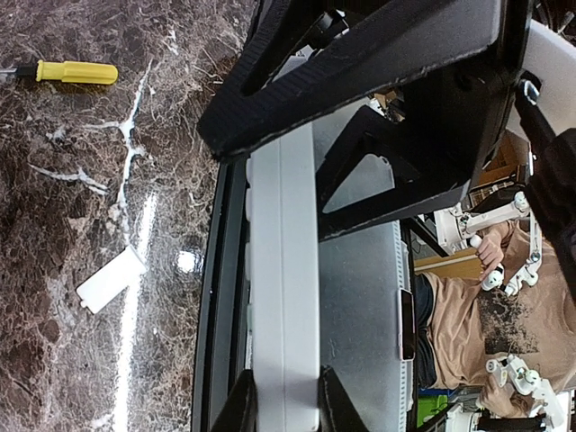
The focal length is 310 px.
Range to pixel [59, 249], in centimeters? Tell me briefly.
18.9 centimetres.
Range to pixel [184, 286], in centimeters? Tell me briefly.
26.4 centimetres.
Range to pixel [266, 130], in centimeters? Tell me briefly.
6.7 centimetres.
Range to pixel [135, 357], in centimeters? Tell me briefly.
21.0 centimetres.
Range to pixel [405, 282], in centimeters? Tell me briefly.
64.0 centimetres.
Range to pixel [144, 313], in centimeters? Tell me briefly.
22.8 centimetres.
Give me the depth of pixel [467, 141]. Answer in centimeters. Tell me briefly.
Close to 9.8 centimetres.
